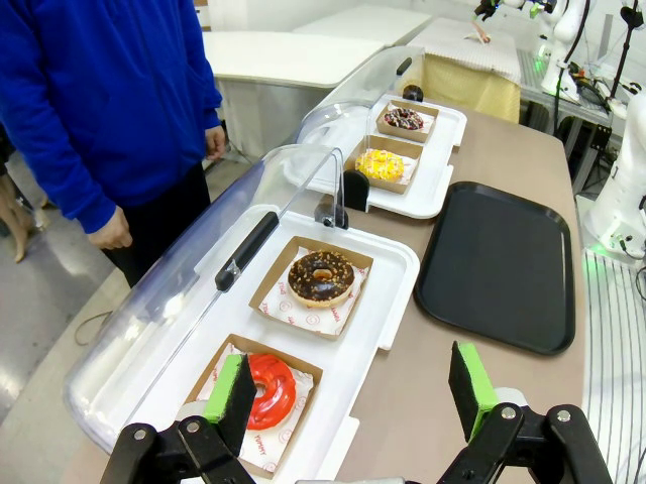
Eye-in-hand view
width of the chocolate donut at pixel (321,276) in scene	9.2 centimeters
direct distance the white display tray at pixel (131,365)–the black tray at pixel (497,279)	55.5 centimeters
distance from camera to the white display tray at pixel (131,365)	42.3 centimeters
